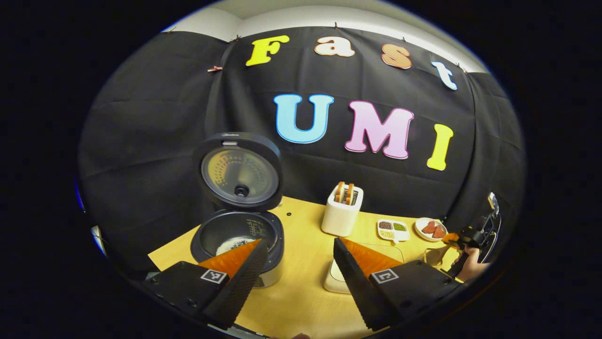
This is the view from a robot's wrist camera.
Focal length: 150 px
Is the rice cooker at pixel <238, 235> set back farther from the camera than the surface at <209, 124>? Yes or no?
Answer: no
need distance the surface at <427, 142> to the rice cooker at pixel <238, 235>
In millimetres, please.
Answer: About 1026 mm apart.
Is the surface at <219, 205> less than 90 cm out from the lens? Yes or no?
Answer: yes
